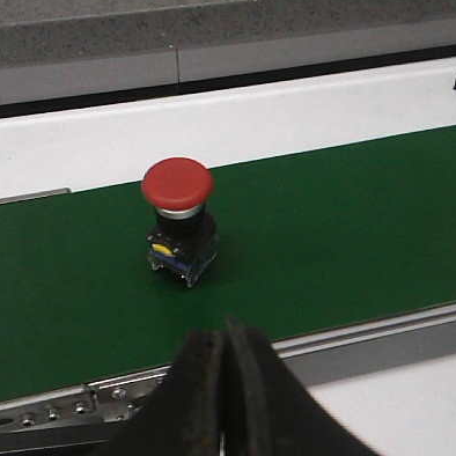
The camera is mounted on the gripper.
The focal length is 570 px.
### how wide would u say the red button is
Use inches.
1.5 inches

